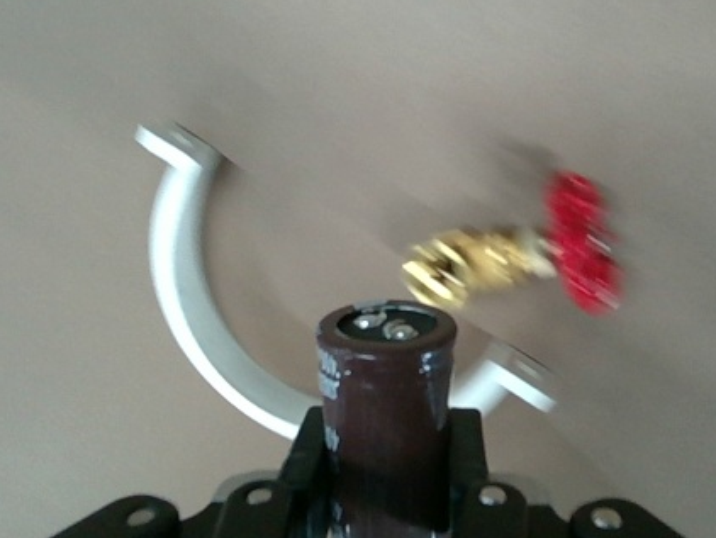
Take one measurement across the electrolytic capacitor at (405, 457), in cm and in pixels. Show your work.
Physical span ~ 2.4 cm
Edge pixels: (331, 457), (447, 457)
Apparent span = 447 - 331 = 116 px
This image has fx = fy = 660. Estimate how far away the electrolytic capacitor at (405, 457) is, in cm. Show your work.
Distance = focal length * physical span / apparent span = 660 * 2.4 / 116 = 13.7 cm
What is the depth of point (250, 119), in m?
0.284
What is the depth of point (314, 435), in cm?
14.5
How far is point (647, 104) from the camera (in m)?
0.253
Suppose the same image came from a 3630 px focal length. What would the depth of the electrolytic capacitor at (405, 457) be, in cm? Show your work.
Distance = focal length * physical span / apparent span = 3630 * 2.4 / 116 = 75.1 cm
